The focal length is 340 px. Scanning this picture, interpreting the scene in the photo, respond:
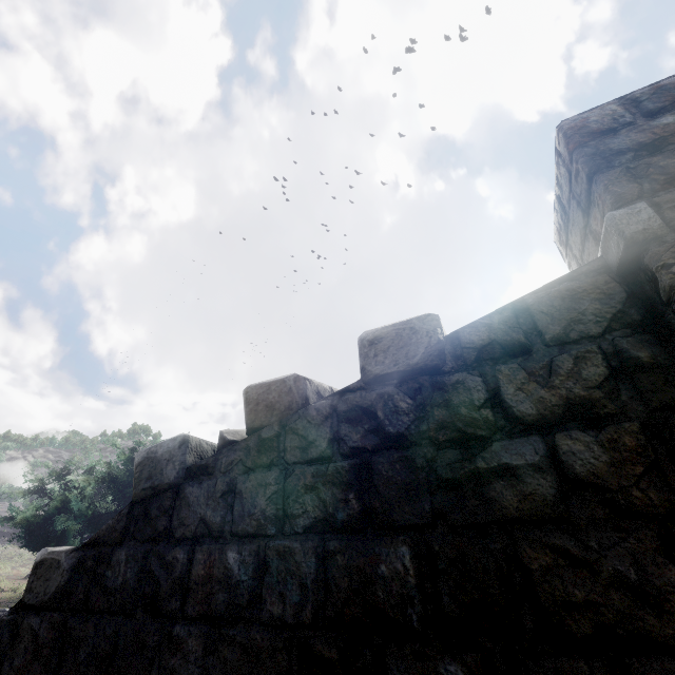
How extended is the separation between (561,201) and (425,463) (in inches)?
101

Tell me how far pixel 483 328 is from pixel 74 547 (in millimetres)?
4127

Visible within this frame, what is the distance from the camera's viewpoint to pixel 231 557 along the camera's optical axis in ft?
8.01

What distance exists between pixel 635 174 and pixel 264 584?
355cm

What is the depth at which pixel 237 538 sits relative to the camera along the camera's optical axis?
2.49 meters

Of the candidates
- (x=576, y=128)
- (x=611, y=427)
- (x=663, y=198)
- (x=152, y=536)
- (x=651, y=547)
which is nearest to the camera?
(x=651, y=547)

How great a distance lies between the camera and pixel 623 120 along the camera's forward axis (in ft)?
7.66

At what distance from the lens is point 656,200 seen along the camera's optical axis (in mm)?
1970

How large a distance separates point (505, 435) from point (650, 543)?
0.73 meters

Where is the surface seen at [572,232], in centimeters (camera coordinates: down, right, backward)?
(-91, 204, -293)

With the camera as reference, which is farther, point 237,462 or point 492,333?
point 237,462

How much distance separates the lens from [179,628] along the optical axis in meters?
2.37

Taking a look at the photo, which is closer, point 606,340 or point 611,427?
point 611,427

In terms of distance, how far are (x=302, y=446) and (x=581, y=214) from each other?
2.82 meters

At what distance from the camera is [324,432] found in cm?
257

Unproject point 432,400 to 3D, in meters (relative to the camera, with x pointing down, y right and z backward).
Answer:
(0.43, 0.65, -2.31)

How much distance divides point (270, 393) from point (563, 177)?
3025 millimetres

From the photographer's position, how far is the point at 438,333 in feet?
8.21

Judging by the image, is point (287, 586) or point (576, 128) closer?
point (287, 586)

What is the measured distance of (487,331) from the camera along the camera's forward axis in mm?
2359

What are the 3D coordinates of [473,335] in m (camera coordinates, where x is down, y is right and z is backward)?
(-0.01, 0.96, -2.39)

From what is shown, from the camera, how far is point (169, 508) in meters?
2.92

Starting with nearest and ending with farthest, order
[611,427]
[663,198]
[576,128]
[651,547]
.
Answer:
[651,547]
[611,427]
[663,198]
[576,128]
